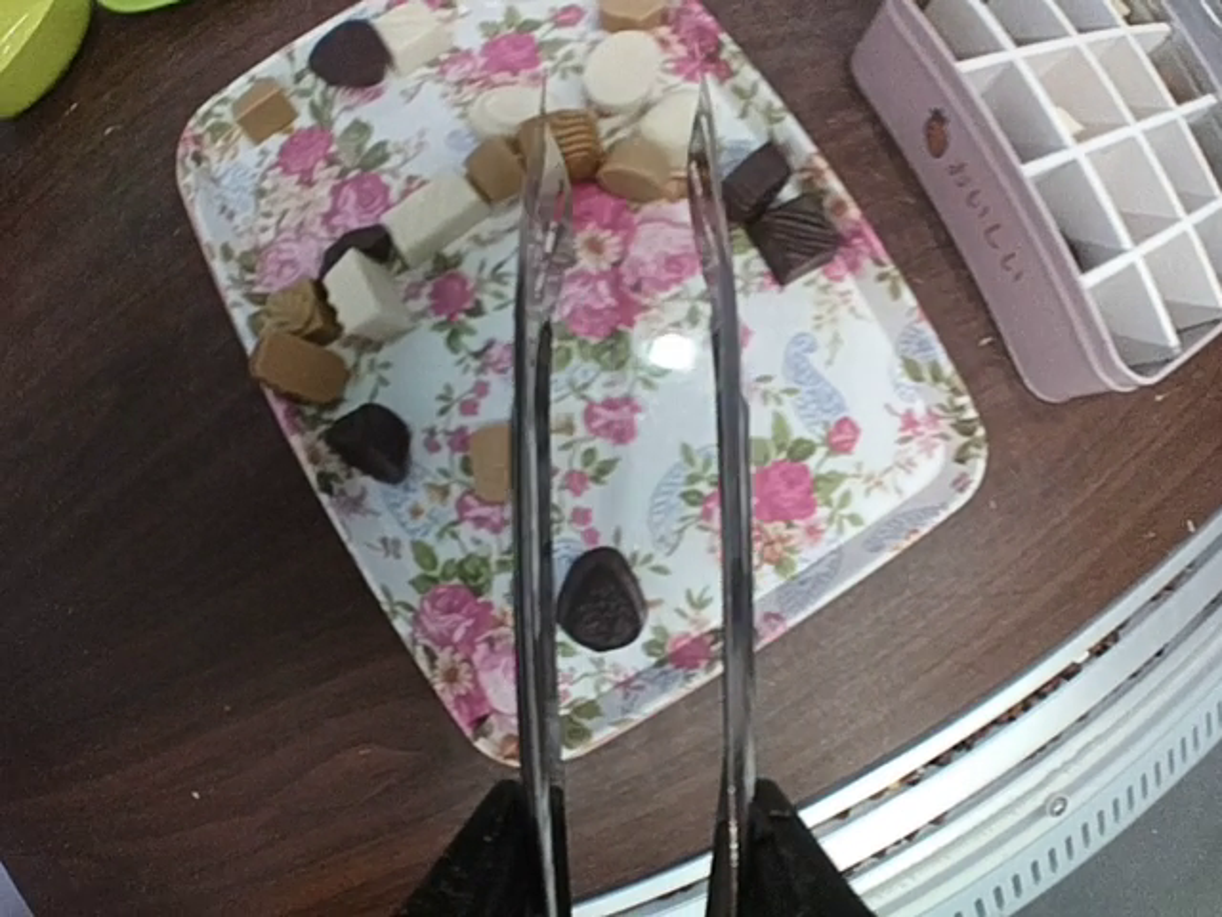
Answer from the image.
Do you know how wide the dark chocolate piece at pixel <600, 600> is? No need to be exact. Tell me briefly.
Looks like 3 cm.
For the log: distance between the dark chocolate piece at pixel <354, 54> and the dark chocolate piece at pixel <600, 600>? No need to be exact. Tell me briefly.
roughly 23 cm
